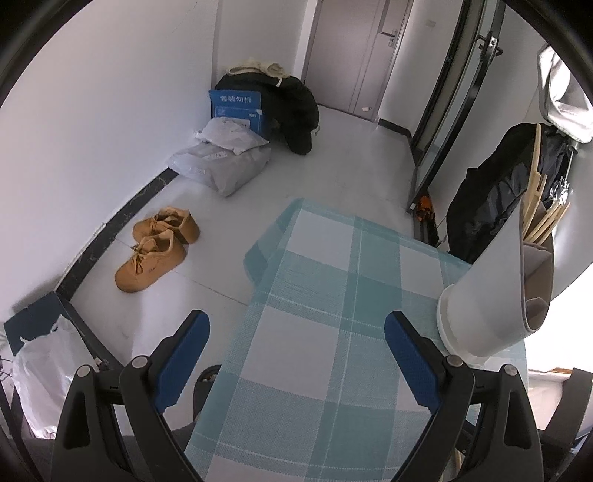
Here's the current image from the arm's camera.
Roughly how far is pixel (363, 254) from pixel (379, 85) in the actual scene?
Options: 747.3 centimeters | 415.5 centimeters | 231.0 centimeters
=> 231.0 centimeters
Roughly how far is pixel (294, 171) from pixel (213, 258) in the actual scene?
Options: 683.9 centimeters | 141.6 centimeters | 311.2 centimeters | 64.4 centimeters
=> 64.4 centimeters
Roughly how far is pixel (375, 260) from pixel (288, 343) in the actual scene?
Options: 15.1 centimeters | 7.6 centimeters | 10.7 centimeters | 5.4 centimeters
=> 15.1 centimeters
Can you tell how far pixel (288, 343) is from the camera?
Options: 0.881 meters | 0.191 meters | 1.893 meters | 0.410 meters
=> 0.191 meters
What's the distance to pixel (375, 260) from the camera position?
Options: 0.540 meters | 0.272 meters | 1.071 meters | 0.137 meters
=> 0.272 meters
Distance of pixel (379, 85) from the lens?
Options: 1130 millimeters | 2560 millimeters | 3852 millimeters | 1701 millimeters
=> 1701 millimeters
